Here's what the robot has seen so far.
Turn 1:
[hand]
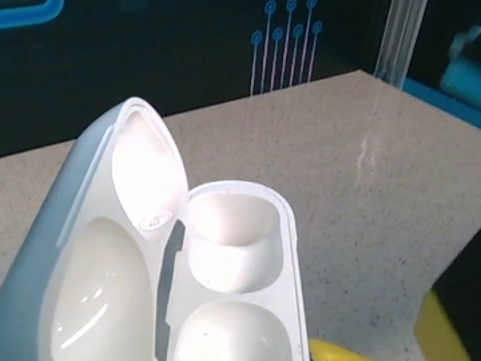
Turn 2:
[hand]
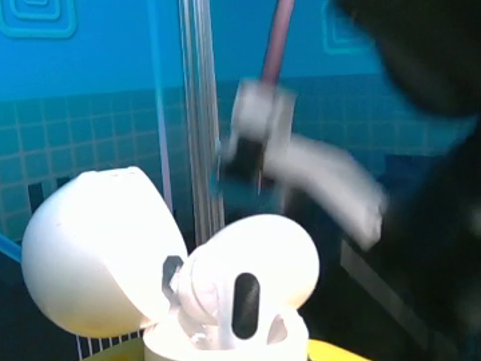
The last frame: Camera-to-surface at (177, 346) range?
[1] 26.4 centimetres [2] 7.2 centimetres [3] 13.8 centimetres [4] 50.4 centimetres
2
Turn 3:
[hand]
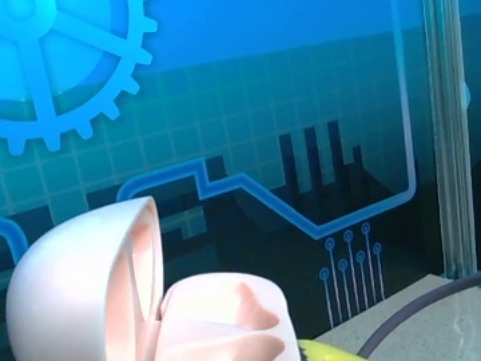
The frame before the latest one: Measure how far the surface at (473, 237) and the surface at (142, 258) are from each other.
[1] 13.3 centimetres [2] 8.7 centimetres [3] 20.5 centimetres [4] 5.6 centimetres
1
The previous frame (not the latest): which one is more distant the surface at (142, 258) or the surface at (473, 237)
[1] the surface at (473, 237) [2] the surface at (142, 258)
1
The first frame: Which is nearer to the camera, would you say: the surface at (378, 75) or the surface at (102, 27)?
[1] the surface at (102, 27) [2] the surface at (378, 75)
1
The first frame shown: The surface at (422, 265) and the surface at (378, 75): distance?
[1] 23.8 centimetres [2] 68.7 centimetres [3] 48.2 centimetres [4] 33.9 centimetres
3
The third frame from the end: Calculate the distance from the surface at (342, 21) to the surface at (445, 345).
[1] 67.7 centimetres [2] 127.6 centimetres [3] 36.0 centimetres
1
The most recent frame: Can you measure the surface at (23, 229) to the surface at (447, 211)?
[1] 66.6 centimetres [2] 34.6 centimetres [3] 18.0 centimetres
1
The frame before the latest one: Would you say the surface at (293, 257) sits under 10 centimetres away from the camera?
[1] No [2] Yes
2
